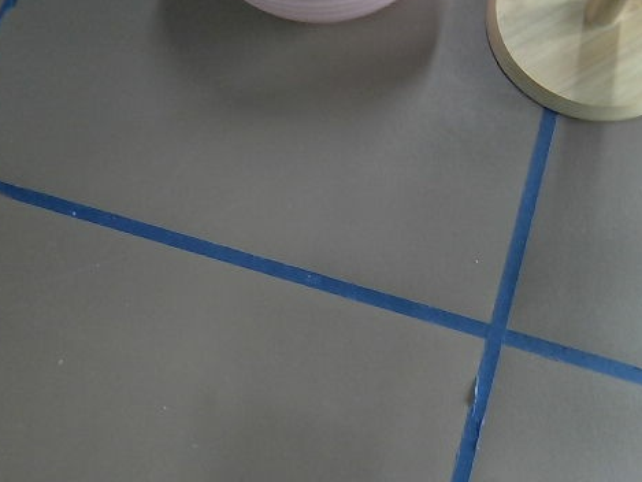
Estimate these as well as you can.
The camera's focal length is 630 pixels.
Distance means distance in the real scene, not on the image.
Next, the distance between point column 297, row 264 and point column 148, row 103. Answer: about 15.9 cm
What distance is point column 337, row 343 from the camera at? Answer: about 39.9 cm
Tell me the distance from the viewpoint to point column 148, row 103. Answer: about 45.2 cm
Depth estimate for point column 407, row 353, please. Answer: about 39.4 cm
